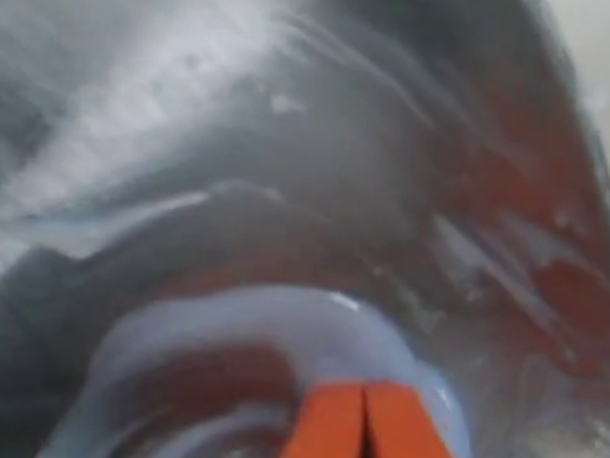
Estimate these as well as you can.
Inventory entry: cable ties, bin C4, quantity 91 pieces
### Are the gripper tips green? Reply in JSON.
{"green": false, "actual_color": "orange"}

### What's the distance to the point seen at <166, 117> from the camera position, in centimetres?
Its depth is about 10.7 centimetres.

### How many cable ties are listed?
The entry lists 91 pieces.

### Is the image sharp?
No, the image is blurry and lacks fine detail.

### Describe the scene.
This is a blurry close-up of a shiny, grey surface with streaky highlights and reddish patches. A pale, bluish-white curved shape lies in the lower part of the view. Two orange gripper tips show at the bottom edge.

